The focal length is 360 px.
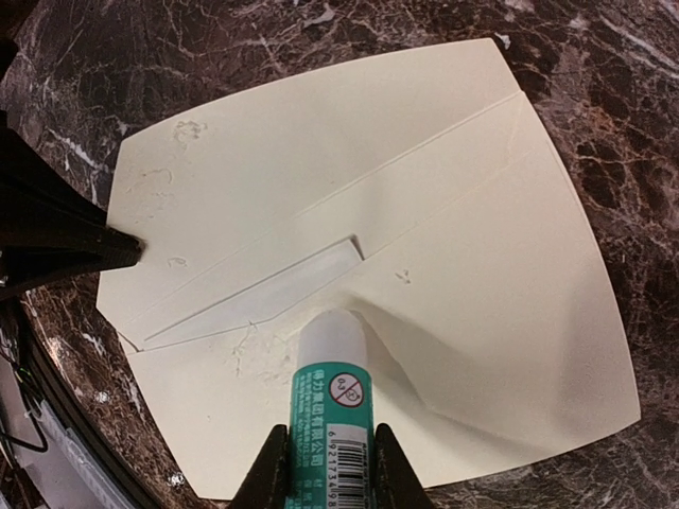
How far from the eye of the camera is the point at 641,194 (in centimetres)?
7.6

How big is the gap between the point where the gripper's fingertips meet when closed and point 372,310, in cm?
4.2

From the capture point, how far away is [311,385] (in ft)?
0.296

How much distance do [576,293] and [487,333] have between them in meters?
0.030

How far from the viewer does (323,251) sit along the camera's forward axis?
11.9 centimetres

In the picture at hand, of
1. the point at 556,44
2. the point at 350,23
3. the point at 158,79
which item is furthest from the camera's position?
the point at 158,79

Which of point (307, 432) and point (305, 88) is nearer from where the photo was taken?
point (307, 432)

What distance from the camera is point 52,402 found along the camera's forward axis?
0.861 feet

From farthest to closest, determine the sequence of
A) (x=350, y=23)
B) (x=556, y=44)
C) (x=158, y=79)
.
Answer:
(x=158, y=79), (x=350, y=23), (x=556, y=44)

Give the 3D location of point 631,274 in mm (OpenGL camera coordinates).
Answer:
(87, -5, -80)

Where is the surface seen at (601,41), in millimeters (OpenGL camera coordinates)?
(80, 62, -73)

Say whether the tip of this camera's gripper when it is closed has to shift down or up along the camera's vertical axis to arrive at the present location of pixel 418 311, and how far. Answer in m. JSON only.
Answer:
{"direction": "up", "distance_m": 0.035}

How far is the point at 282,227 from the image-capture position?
0.406ft

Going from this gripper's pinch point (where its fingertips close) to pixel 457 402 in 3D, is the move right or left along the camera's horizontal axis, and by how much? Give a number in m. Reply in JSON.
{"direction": "right", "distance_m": 0.041}

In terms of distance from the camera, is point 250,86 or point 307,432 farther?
point 250,86

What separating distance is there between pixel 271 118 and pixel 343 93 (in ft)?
0.091

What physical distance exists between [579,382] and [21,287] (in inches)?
8.46

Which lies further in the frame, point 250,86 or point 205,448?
point 205,448

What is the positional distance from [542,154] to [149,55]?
174 millimetres

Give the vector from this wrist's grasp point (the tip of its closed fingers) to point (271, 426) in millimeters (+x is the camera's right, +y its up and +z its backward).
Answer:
(-25, -20, -46)

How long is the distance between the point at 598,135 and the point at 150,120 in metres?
0.176

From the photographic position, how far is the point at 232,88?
0.126m

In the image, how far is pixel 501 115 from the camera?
9.0 centimetres

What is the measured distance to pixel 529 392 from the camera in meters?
0.096

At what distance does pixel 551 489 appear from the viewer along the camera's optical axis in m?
0.094

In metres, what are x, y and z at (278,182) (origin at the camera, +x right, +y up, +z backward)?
(-0.018, 0.025, -0.122)

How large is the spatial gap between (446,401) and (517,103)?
0.308 ft
